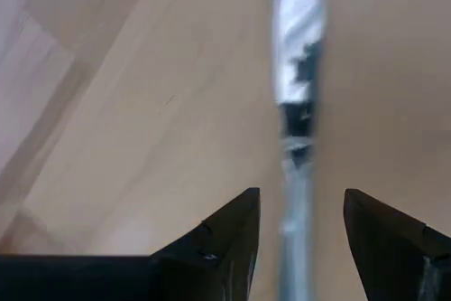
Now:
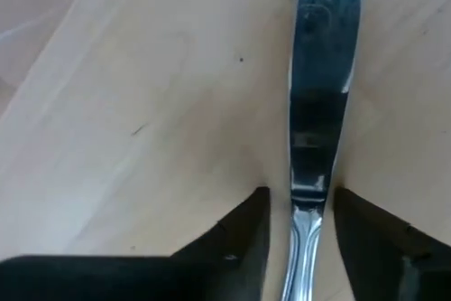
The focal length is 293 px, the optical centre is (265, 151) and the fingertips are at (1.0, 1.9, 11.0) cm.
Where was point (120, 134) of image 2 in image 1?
[159, 106]
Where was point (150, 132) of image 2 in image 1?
[177, 104]
